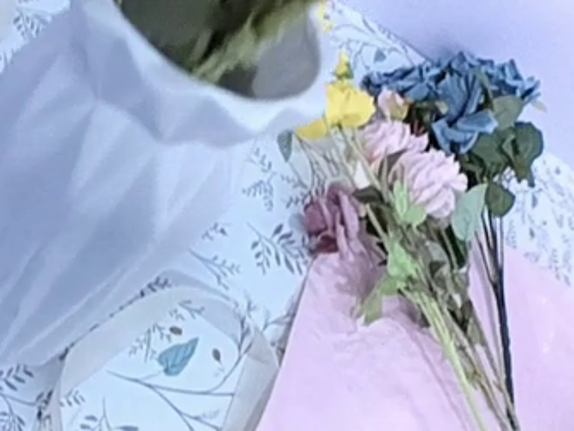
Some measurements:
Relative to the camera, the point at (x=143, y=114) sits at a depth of 5 inches.
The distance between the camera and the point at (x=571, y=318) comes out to 24 inches.
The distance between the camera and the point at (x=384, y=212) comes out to 18 inches.
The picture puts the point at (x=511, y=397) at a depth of 20 inches.
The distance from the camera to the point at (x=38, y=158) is 5 inches.
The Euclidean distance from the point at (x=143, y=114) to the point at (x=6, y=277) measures 4 inches.
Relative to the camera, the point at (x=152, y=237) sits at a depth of 6 inches.
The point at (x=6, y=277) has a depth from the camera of 7 inches.
